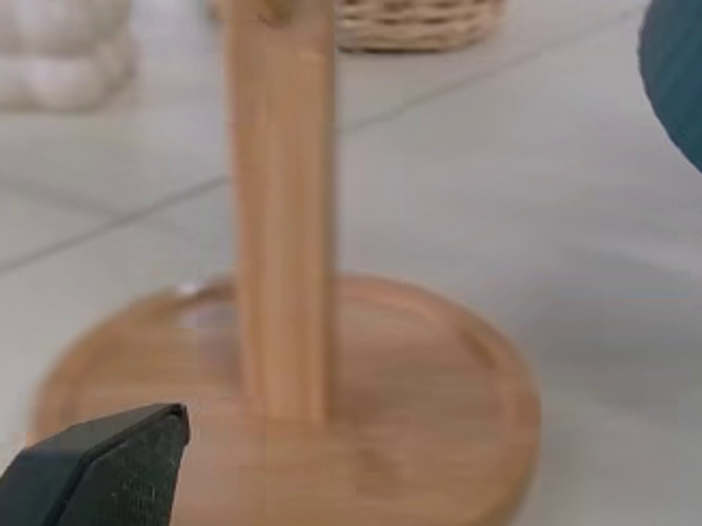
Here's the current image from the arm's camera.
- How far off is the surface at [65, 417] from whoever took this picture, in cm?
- 21.2 cm
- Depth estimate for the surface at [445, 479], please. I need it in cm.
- 19.1 cm
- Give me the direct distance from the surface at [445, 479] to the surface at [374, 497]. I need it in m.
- 0.017 m
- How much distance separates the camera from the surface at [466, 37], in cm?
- 54.5 cm
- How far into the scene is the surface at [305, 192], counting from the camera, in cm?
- 18.2 cm
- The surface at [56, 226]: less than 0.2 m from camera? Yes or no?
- no
